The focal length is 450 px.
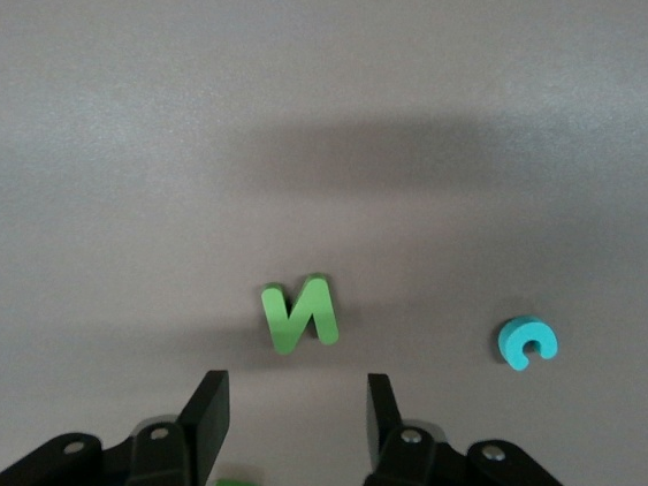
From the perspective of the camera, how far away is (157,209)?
193mm

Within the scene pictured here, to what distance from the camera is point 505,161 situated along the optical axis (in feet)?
0.641

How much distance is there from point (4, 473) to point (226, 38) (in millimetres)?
160

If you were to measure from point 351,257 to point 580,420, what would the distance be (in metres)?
0.147

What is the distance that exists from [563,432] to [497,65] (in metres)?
0.183

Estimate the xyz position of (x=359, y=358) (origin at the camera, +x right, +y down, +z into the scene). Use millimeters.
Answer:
(17, 55, 213)

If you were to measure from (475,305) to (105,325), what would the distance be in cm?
17.2

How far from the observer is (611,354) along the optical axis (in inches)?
8.59

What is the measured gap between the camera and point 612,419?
0.226 meters

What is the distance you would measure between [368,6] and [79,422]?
22.9 cm

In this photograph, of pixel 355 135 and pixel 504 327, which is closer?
pixel 355 135

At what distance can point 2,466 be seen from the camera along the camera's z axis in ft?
0.708

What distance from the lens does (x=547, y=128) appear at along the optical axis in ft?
0.634

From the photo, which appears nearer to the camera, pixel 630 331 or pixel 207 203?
pixel 207 203

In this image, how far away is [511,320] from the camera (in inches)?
8.32

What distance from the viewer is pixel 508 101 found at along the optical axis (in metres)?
0.190

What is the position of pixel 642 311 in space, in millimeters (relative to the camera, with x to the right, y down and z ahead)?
(154, 33, 214)

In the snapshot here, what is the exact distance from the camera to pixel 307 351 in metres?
0.211

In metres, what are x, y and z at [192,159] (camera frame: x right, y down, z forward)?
(-0.056, -0.035, 0.189)

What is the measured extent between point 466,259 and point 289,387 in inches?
4.05

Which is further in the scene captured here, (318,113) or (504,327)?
(504,327)
